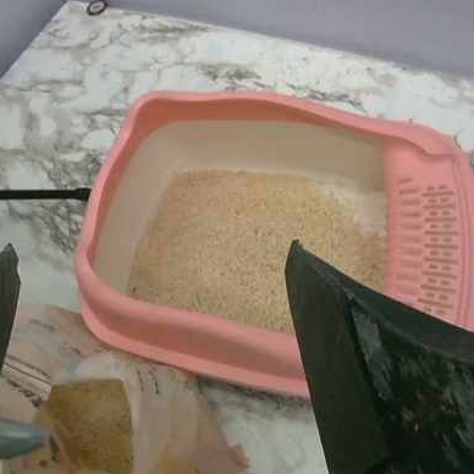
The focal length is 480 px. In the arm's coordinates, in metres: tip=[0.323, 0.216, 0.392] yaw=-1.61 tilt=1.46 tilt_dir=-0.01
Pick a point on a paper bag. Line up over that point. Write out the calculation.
Paper bag: at (181, 444)
Going straight down, the gripper lands at: (273, 429)
Error right in the picture: about -0.064 m
Error up in the picture: about -0.021 m
Picture right, in the arm's axes = (cos(yaw), sin(yaw)) = (cos(-1.61), sin(-1.61)) = (-0.039, -0.999)
Picture up, in the arm's axes = (-sin(yaw), cos(yaw)) = (0.999, -0.039)
Move = error right * picture right + error up * picture up = -0.064 * (-0.039, -0.999) + (-0.021) * (0.999, -0.039) = (-0.018, 0.065) m
Goal = tip + move = (0.323, 0.216) + (-0.018, 0.065) = (0.305, 0.281) m
Distance to move = sqrt((-0.018)^2 + 0.065^2) = 0.067 m
Already lined up (within 0.02 m)? 0.067 >= 0.02, so no
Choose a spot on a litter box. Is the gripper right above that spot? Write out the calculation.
Litter box: at (175, 134)
Going straight down, the gripper lands at: (273, 429)
Error right in the picture: about -0.069 m
Error up in the picture: about 0.314 m
Picture right, in the arm's axes = (cos(yaw), sin(yaw)) = (cos(-1.61), sin(-1.61)) = (-0.039, -0.999)
Picture up, in the arm's axes = (-sin(yaw), cos(yaw)) = (0.999, -0.039)
Move = error right * picture right + error up * picture up = -0.069 * (-0.039, -0.999) + 0.314 * (0.999, -0.039) = (0.316, 0.057) m
Goal = tip + move = (0.323, 0.216) + (0.316, 0.057) = (0.639, 0.273) m
Distance to move = sqrt(0.316^2 + 0.057^2) = 0.321 m
Lined up (within 0.02 m)? 0.321 >= 0.02, so no
